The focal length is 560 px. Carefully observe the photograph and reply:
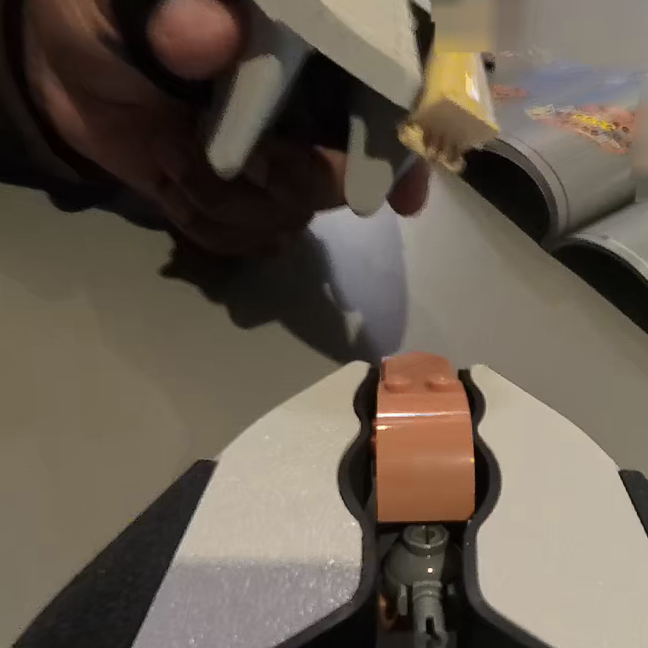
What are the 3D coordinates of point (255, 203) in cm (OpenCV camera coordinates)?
(-2.1, -4.0, 21.0)

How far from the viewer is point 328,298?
0.238 meters

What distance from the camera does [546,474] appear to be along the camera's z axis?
0.284 feet

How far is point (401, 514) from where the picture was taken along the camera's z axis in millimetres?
96

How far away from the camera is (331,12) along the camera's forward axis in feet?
0.388

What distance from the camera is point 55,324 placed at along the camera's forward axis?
233mm

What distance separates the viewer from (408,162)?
166 millimetres

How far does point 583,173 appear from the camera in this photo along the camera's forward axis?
0.246 meters

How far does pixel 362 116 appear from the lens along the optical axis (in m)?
0.184

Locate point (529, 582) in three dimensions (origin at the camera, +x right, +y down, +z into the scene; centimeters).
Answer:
(2.8, 3.5, 6.7)

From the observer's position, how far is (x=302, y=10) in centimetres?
12.3
